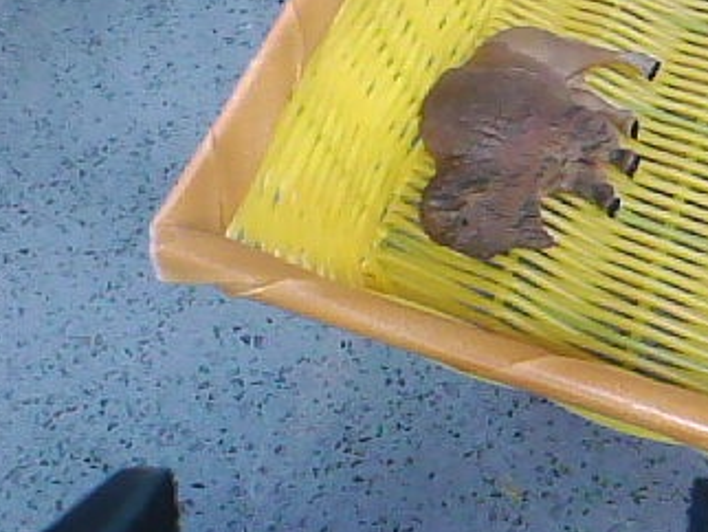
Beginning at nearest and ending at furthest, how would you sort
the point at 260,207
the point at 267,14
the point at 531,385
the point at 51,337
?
the point at 531,385 < the point at 260,207 < the point at 51,337 < the point at 267,14

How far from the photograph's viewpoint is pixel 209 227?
24.1 cm

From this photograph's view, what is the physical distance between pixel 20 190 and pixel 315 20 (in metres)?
0.12

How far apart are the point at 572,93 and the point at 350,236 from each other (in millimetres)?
75

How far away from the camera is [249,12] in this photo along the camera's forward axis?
368mm

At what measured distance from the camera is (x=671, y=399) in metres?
0.22

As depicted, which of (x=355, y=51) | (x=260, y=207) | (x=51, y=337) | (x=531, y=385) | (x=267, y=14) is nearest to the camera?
(x=531, y=385)

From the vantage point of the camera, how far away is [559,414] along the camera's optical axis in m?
0.29

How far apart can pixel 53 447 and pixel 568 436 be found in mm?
136

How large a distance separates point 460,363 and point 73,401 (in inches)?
4.87

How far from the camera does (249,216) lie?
24.9cm

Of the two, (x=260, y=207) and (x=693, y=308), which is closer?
(x=260, y=207)

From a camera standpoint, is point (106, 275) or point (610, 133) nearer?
point (610, 133)

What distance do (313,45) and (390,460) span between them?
0.11 meters

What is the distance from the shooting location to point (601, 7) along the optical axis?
35.6 cm

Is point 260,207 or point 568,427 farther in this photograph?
point 568,427

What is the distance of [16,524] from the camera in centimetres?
28.2

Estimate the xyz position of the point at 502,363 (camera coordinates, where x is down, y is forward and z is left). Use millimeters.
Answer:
(20, 219, -30)

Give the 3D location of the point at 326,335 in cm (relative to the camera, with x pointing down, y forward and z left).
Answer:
(2.0, 30.5, 0.8)

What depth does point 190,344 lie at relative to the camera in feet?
1.00

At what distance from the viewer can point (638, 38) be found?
349mm

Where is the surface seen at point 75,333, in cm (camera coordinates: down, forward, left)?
(1.9, 30.8, 7.7)

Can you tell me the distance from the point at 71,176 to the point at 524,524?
0.17 metres
